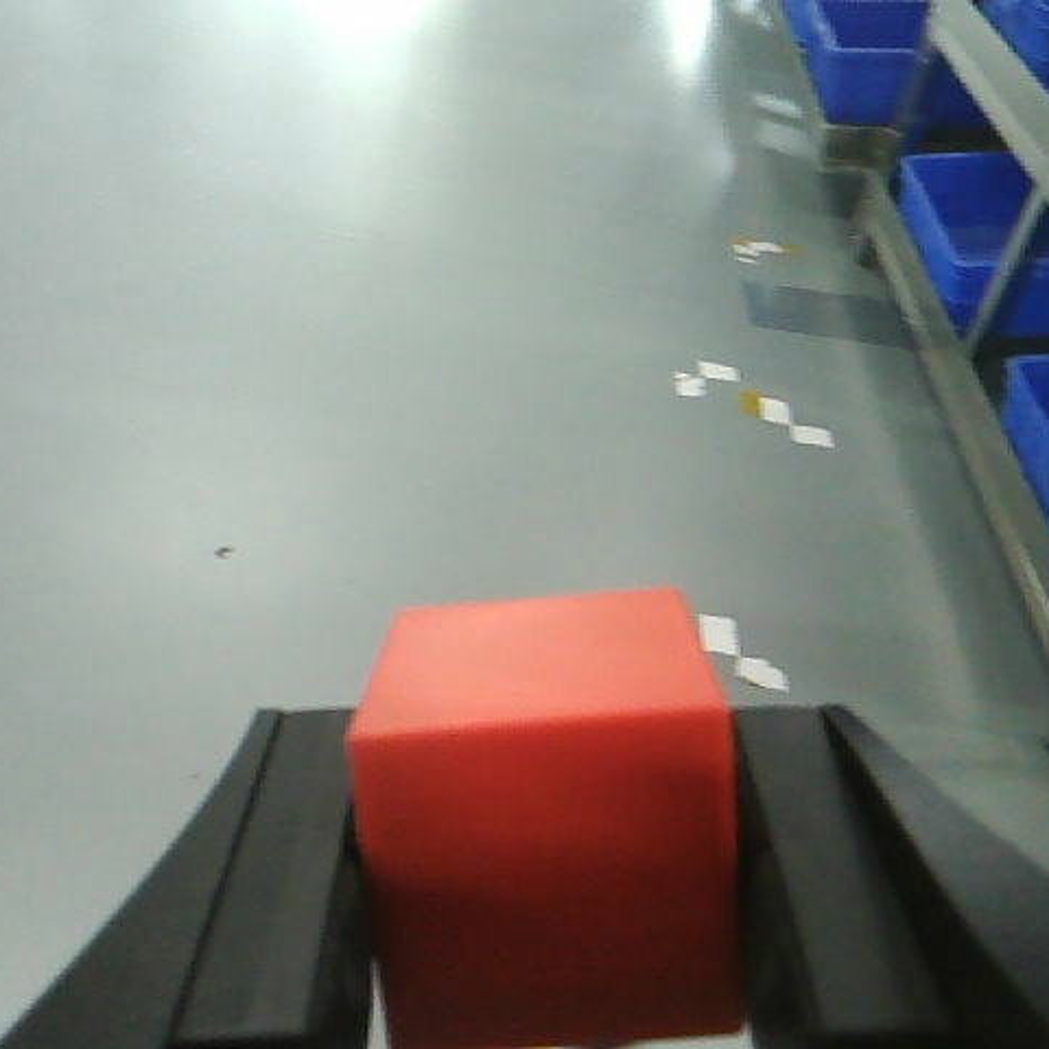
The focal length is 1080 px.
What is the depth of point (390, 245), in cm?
208.5
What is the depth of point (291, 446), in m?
1.609
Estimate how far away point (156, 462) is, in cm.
153.8
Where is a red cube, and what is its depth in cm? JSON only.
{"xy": [543, 744], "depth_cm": 9.3}
